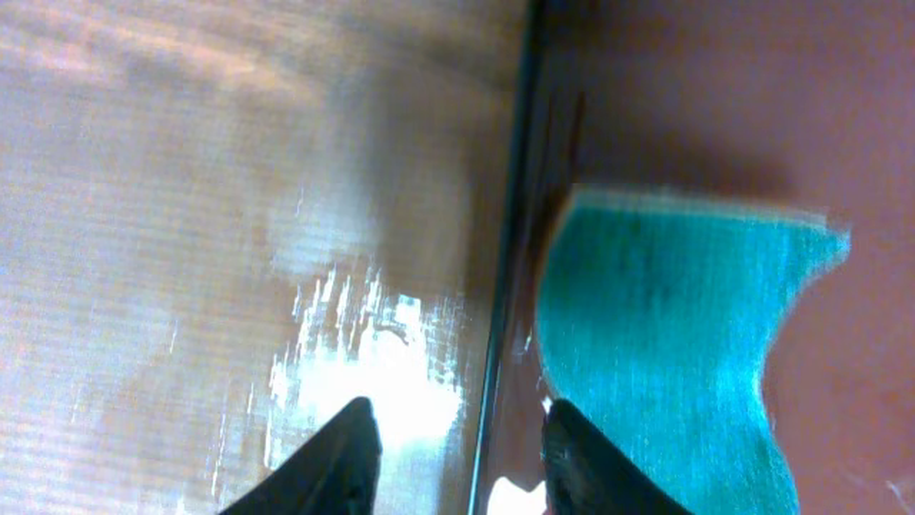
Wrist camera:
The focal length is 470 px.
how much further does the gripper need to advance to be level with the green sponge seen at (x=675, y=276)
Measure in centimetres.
1.9 centimeters
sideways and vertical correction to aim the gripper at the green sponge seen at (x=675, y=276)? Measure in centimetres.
Right: 4.8 centimeters and up: 2.4 centimeters
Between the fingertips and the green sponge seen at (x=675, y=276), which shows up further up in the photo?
The green sponge seen at (x=675, y=276)
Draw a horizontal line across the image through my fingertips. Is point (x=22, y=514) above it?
No
